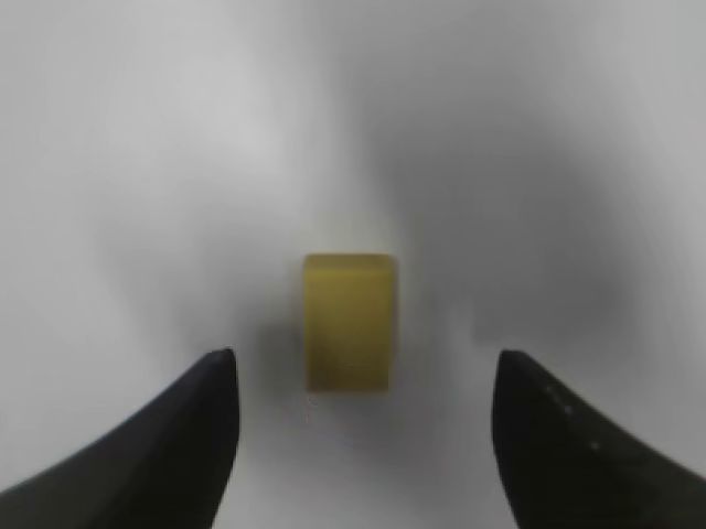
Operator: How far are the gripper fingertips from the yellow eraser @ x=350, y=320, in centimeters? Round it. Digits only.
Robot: 2
